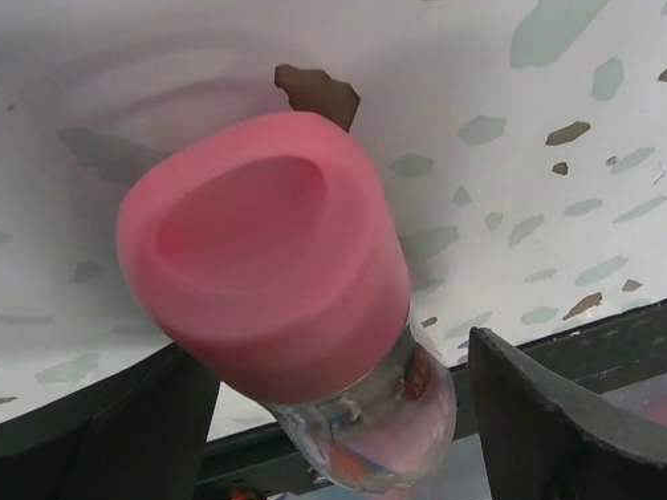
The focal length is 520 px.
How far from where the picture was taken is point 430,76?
9.2 centimetres

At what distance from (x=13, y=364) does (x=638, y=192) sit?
0.583 ft

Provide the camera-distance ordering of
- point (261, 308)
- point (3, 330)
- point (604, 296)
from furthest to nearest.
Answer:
point (604, 296), point (3, 330), point (261, 308)

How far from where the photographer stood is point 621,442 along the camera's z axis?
64mm

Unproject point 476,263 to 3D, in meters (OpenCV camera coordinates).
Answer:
(0.043, 0.004, 0.153)

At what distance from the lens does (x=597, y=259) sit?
169mm

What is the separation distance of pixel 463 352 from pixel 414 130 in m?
0.135

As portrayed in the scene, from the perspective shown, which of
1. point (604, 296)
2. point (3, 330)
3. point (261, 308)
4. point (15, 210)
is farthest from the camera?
point (604, 296)

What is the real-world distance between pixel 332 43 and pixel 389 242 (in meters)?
0.033

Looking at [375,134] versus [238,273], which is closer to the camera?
[238,273]

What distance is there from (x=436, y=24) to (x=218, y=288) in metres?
0.055

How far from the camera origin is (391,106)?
0.097 meters

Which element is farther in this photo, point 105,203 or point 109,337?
point 109,337

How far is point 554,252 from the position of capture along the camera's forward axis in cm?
15.8

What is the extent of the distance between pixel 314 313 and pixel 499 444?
6.3 cm

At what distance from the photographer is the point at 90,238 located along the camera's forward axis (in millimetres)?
109

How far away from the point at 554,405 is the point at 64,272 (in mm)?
103

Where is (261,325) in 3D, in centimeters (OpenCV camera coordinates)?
(-1.0, 1.0, 7.2)

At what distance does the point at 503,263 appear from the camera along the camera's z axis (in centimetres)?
15.7

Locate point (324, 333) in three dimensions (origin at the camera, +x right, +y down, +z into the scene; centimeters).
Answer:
(-0.1, 1.2, 7.5)

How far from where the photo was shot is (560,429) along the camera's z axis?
7.5 cm

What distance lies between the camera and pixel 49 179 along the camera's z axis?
0.309ft

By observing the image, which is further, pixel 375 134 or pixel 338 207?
pixel 375 134
